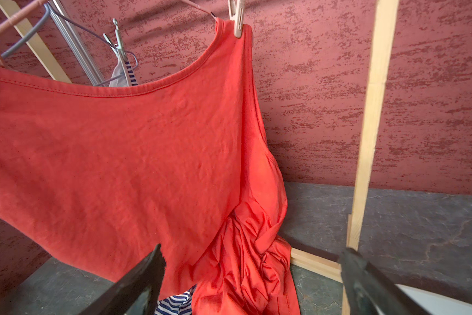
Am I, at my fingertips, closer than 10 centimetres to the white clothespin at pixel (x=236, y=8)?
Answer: No.
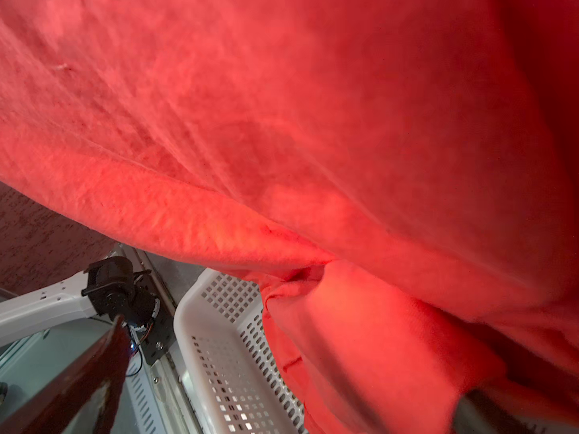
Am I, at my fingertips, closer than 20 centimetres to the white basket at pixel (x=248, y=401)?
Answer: No.
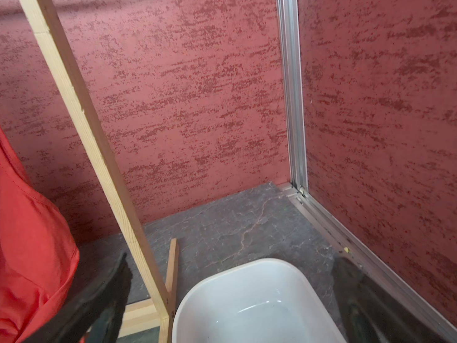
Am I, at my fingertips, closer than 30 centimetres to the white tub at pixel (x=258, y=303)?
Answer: Yes.
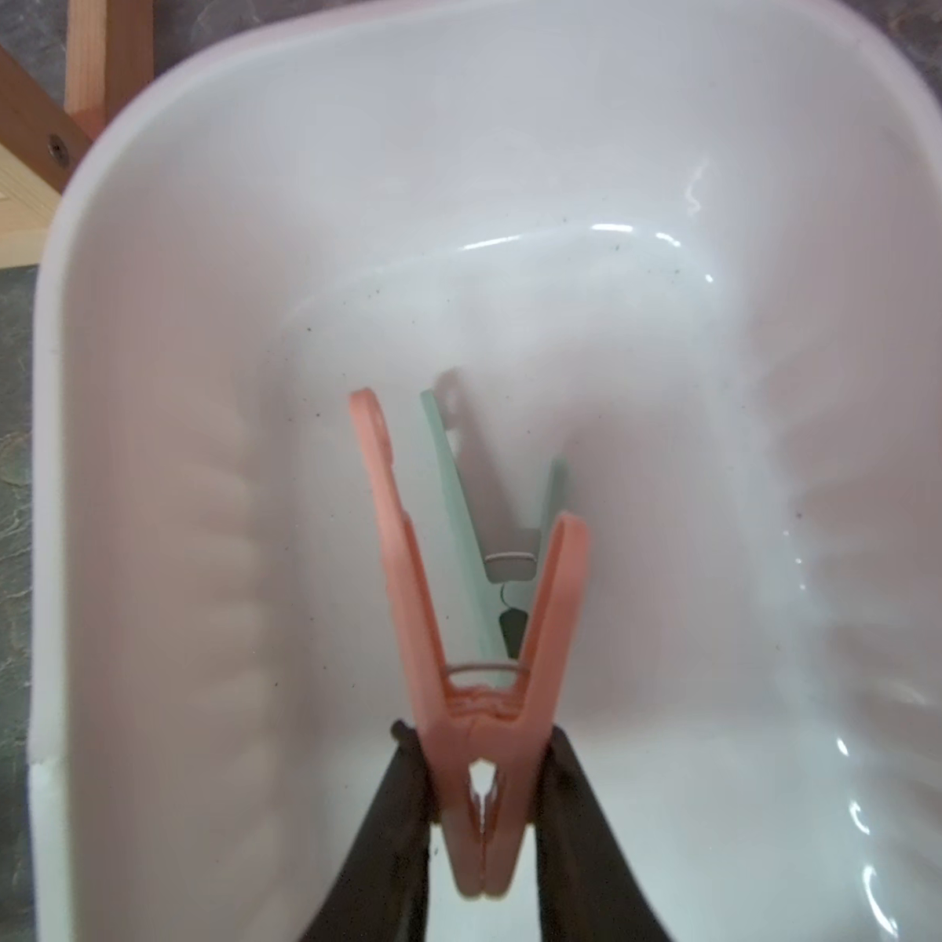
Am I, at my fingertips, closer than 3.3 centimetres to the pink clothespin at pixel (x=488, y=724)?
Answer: Yes.
